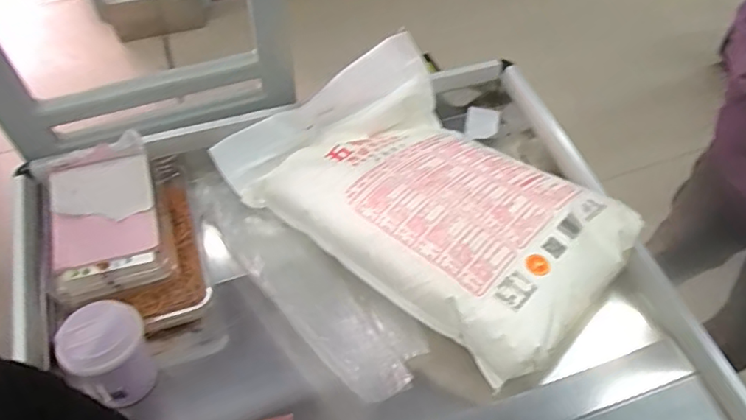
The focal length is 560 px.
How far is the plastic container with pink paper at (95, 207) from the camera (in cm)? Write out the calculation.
Edge pixels: (78, 149), (122, 291)
Physical span: about 20.6 cm
Span in the image = sqrt((122 - 78)^2 + (291 - 149)^2) = 149 px
Depth = focal length * physical span / span in the image = 560 * 20.6 / 149 = 77.4 cm
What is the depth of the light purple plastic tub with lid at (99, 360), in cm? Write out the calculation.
Edge pixels: (112, 299), (112, 407)
Physical span: about 12.9 cm
Span in the image = 407 - 299 = 108 px
Depth = focal length * physical span / span in the image = 560 * 12.9 / 108 = 66.9 cm
